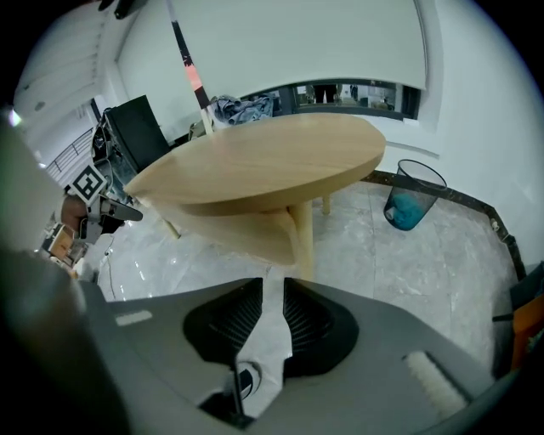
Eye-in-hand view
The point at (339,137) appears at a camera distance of 5.4 in.
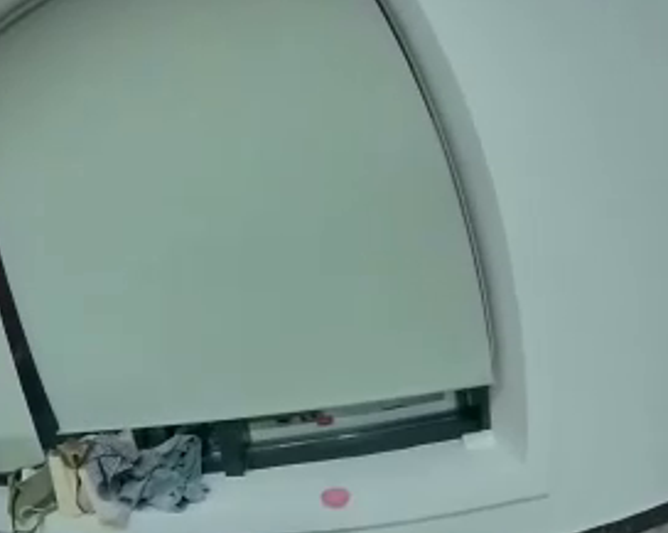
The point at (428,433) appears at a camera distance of 50.6 in.
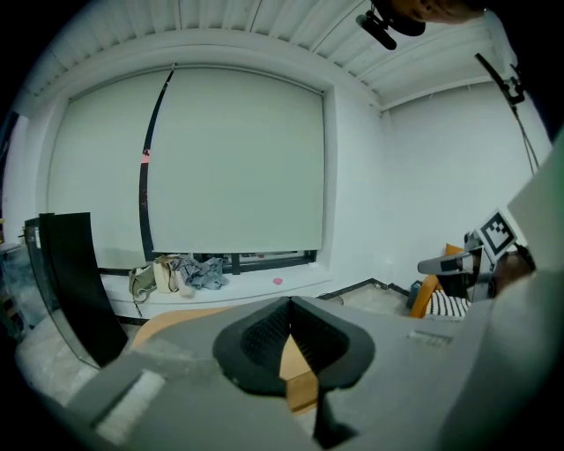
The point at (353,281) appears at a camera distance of 58.4 in.
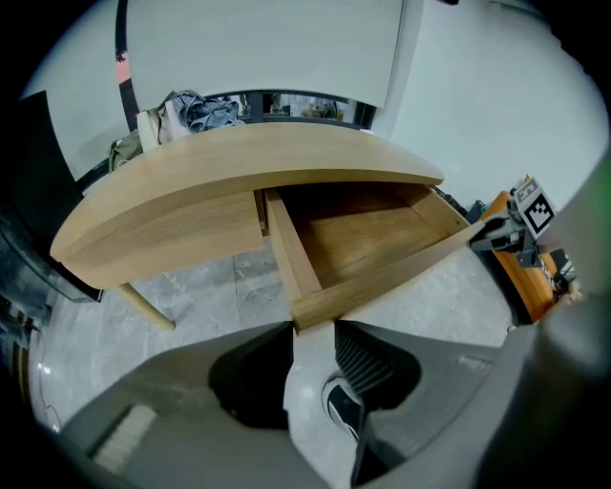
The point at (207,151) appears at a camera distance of 6.4 in.
